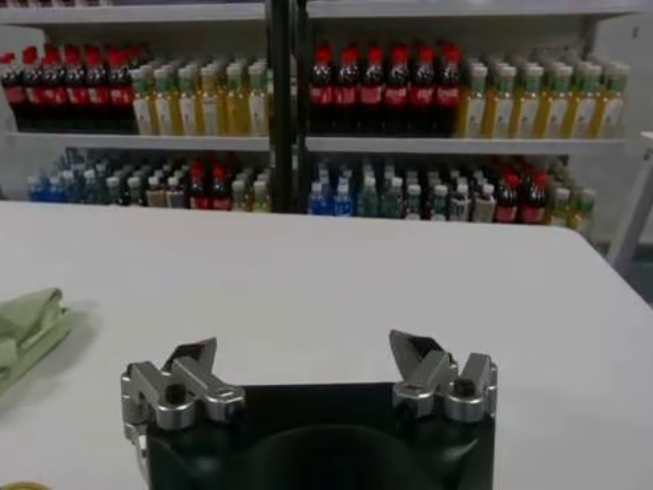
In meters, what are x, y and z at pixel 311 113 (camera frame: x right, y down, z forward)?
(-0.045, -0.382, 1.293)

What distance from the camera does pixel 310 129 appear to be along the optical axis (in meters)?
1.306

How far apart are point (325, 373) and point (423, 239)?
281mm

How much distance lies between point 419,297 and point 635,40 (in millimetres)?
1232

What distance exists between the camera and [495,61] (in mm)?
1300

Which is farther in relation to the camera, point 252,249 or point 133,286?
point 252,249

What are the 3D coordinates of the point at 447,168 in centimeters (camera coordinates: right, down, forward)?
(40.5, -25.8, 152.4)

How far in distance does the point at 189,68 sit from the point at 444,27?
83.0cm

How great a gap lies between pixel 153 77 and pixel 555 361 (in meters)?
1.336

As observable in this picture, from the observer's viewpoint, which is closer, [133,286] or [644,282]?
[133,286]

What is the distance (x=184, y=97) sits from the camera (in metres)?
1.301

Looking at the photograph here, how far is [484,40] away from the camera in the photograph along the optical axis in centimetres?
149.2

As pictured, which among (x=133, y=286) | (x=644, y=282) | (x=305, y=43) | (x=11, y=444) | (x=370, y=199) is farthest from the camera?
(x=644, y=282)

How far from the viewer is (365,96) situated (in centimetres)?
127.3

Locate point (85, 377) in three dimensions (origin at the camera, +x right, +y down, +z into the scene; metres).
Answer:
(-0.205, 0.113, 0.358)

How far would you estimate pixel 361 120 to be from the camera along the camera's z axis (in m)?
1.312

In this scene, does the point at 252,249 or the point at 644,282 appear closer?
the point at 252,249

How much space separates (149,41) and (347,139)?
830 mm

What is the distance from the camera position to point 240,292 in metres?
0.477

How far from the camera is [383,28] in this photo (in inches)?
57.06

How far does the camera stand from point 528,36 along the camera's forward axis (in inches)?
58.53

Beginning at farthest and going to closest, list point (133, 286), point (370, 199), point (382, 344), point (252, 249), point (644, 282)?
point (644, 282), point (370, 199), point (252, 249), point (133, 286), point (382, 344)

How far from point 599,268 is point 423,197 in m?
0.901
